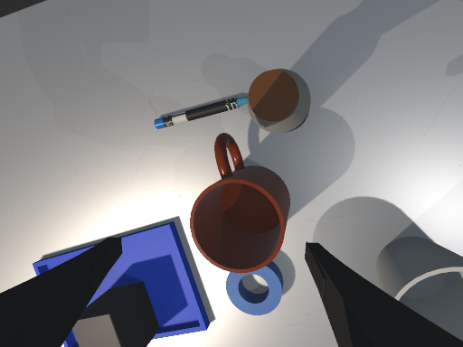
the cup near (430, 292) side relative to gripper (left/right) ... right
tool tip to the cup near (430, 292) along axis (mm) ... 116
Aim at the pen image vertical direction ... up
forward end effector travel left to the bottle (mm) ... 48
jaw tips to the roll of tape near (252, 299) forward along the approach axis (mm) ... 141
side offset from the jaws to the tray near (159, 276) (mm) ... 78 left
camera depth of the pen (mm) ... 304
